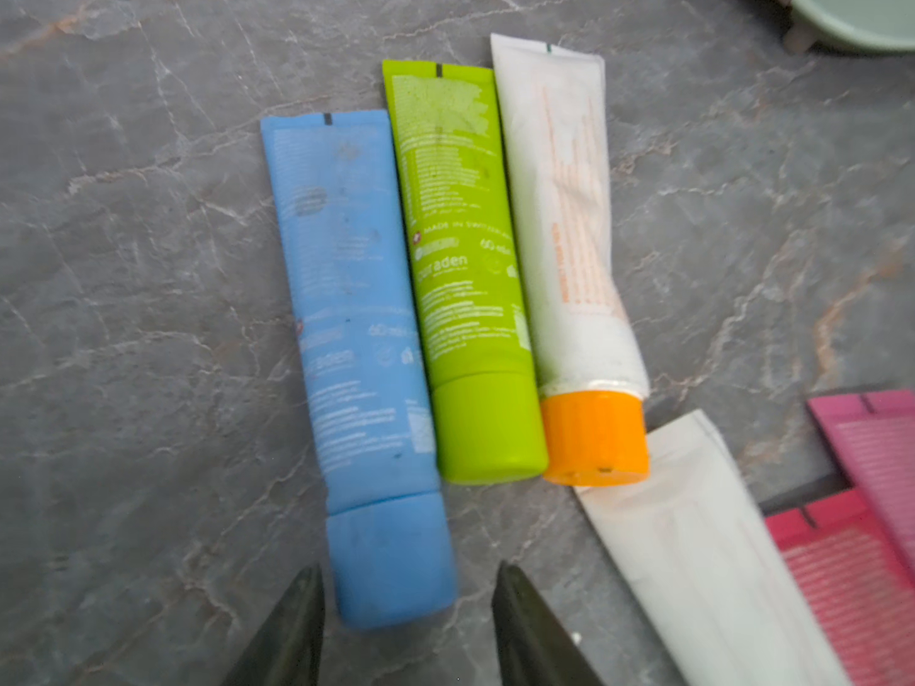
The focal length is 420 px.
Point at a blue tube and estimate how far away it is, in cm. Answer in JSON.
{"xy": [329, 153], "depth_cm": 14.1}
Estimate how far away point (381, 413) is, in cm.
10.8
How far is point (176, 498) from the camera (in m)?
0.113
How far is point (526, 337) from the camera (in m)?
0.121
